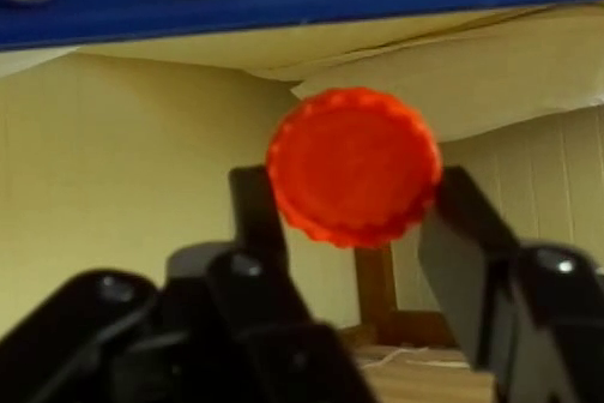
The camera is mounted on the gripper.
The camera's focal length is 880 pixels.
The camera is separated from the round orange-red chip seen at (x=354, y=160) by 15.7 cm.
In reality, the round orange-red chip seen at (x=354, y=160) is 3.1 cm wide.
